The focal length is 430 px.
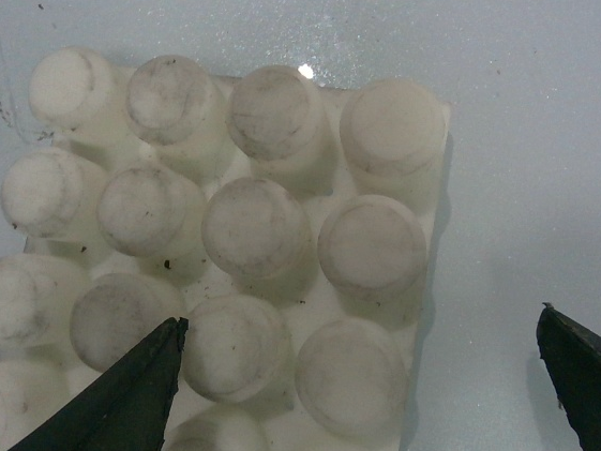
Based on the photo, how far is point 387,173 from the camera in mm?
104

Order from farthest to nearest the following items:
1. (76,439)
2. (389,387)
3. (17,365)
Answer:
(17,365)
(389,387)
(76,439)

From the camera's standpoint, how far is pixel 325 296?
116 millimetres

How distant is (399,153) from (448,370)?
0.065 meters

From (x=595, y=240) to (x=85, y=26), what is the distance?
182 millimetres

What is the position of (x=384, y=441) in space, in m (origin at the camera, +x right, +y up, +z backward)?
(0.021, -0.055, -0.107)

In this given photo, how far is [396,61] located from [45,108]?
105 mm

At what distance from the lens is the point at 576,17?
0.414 ft

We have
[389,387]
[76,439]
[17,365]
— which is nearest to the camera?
[76,439]

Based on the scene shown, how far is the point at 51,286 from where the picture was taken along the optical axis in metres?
0.115

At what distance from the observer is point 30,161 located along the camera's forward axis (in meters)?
0.119

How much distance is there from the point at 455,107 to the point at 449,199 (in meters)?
0.029

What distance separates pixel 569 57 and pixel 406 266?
8.6cm

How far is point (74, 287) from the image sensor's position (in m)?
0.120

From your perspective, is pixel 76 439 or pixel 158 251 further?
pixel 158 251

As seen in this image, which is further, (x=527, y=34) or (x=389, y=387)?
(x=527, y=34)

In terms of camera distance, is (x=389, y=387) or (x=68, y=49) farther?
(x=68, y=49)

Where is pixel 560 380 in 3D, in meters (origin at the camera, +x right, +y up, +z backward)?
(0.056, -0.033, -0.090)

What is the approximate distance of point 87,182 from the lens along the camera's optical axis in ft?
0.395

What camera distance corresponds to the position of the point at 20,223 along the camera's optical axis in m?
0.118

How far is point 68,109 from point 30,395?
0.078 metres

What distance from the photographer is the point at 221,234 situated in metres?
0.106

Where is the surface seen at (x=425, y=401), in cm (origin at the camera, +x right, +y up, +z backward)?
(3.6, -5.0, -12.1)
